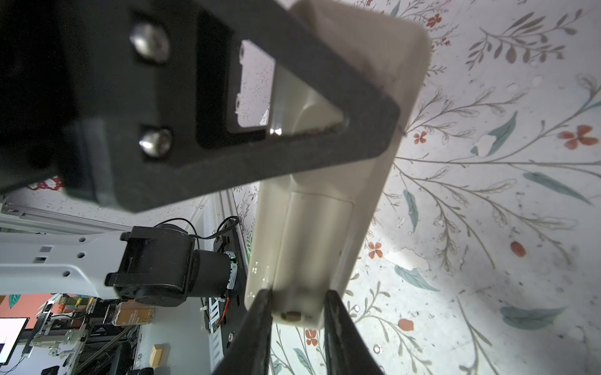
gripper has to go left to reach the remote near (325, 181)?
No.
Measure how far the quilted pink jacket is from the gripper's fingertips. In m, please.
No quilted pink jacket in view.
